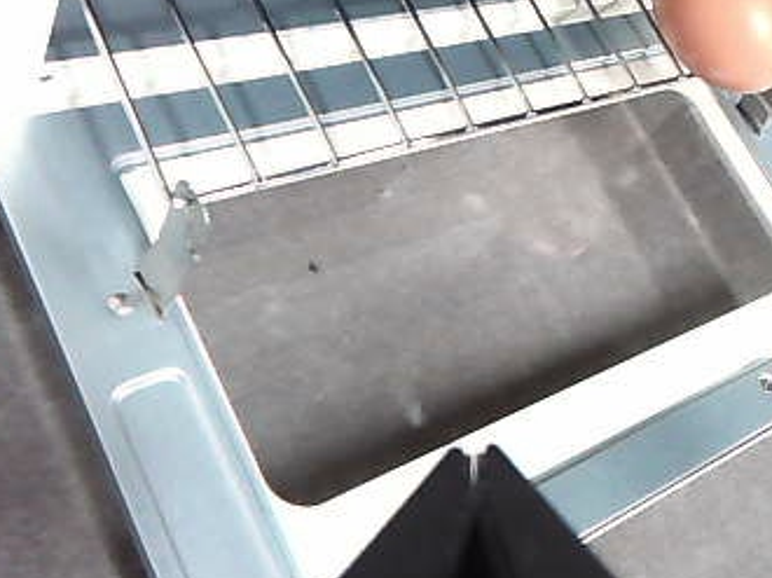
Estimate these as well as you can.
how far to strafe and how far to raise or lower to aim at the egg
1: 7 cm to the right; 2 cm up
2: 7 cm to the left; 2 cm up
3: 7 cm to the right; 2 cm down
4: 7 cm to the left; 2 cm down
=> 1
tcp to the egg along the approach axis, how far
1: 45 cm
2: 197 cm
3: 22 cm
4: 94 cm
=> 3
